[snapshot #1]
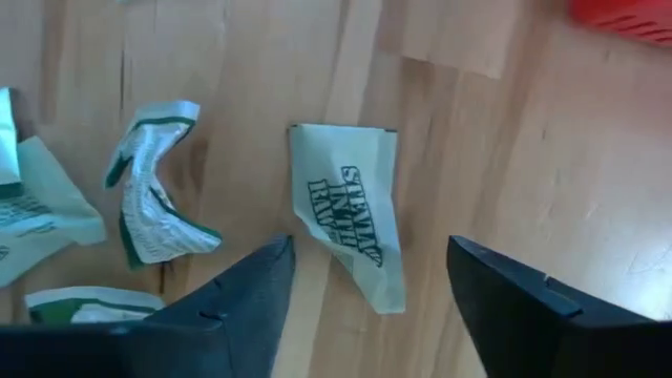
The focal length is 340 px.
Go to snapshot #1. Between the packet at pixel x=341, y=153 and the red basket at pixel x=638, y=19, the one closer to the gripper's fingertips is the packet.
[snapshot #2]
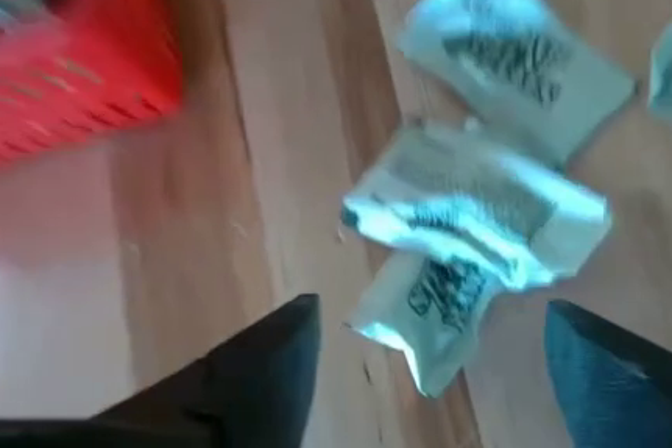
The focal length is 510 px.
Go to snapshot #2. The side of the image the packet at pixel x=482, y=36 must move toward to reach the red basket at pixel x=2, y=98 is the left.
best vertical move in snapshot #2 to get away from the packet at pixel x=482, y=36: down
